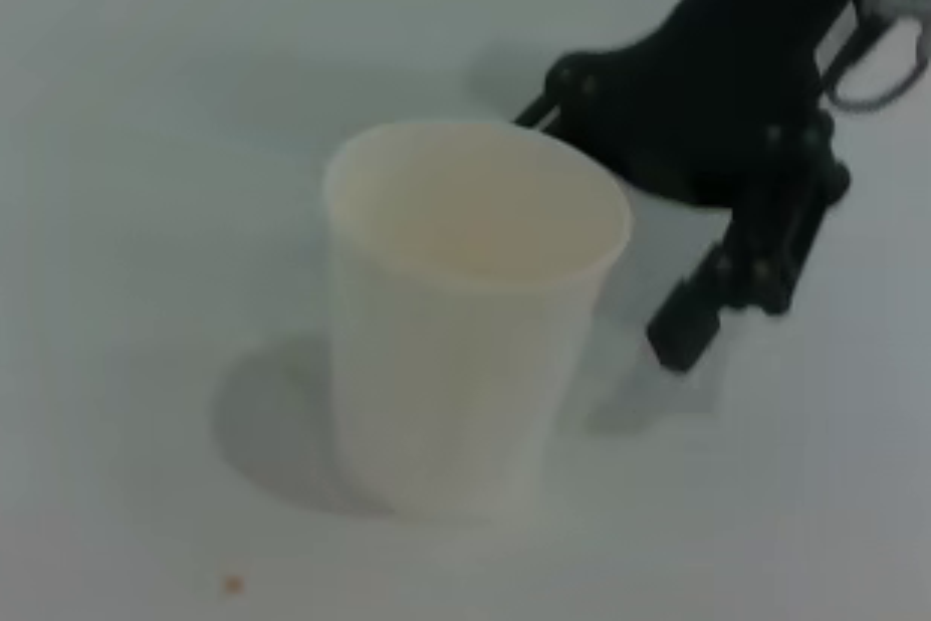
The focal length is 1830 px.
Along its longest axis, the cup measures 3.9 inches.
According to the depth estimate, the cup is 17.7 inches from the camera.
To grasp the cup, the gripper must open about 2.4 inches.
